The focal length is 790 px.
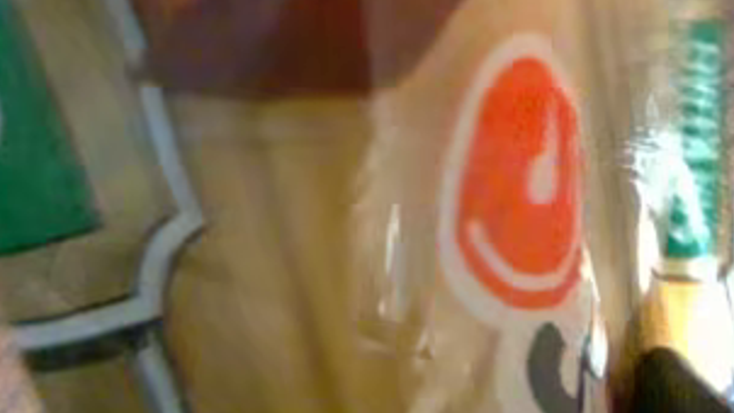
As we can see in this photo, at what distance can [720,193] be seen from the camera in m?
0.091

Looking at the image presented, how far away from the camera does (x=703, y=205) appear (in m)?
0.091

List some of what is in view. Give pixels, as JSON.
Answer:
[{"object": "packet", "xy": [363, 161]}]

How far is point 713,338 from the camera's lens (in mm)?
96

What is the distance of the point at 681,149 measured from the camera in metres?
0.089
